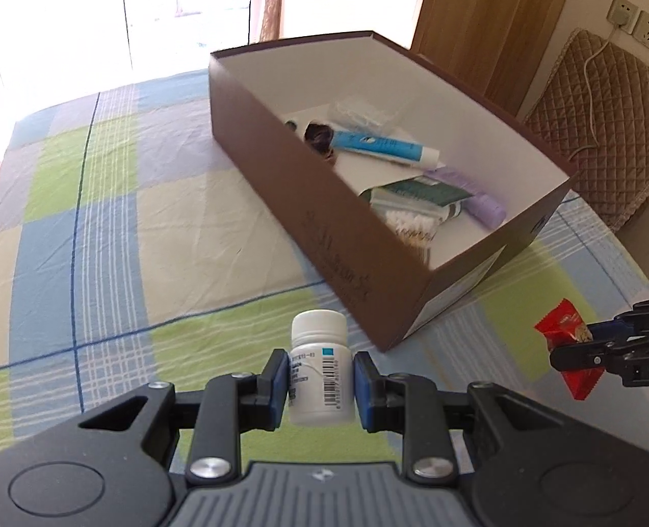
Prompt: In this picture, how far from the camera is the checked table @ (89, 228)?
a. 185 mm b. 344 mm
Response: b

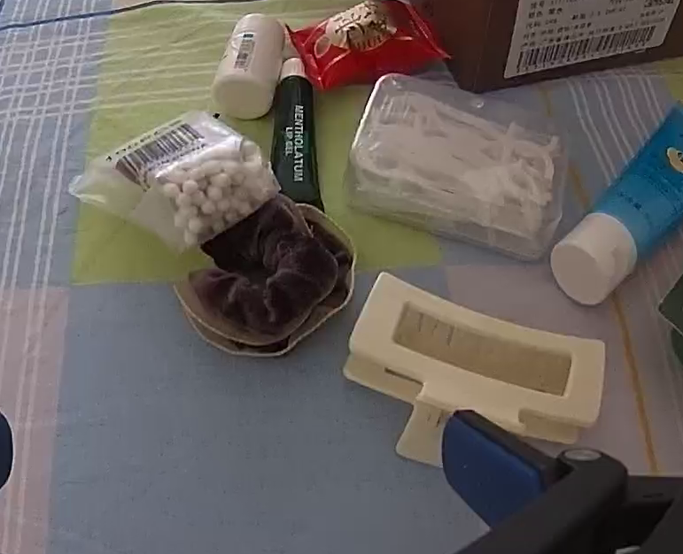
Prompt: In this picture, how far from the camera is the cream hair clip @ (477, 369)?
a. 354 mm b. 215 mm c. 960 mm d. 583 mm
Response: b

